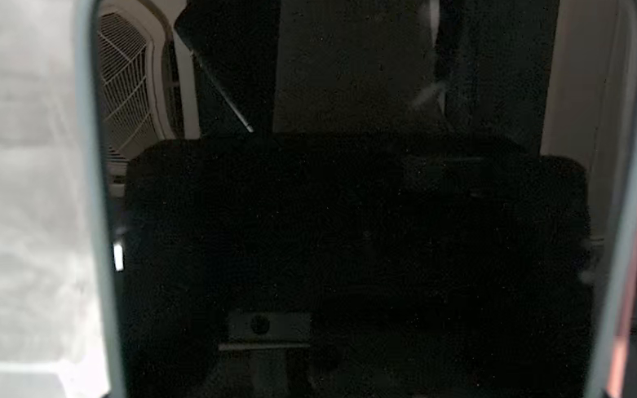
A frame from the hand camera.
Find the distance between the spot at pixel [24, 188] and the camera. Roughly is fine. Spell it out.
Five inches

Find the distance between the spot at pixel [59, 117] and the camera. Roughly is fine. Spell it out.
Five inches

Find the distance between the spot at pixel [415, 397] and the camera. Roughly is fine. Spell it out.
Four inches

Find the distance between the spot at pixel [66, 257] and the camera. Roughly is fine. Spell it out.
Five inches

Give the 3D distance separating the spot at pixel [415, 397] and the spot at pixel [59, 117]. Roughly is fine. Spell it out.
Three inches

